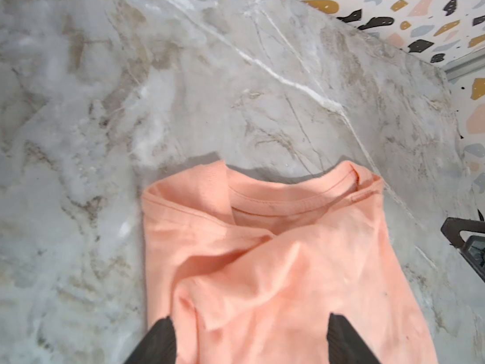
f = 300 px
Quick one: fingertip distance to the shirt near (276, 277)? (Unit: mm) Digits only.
81
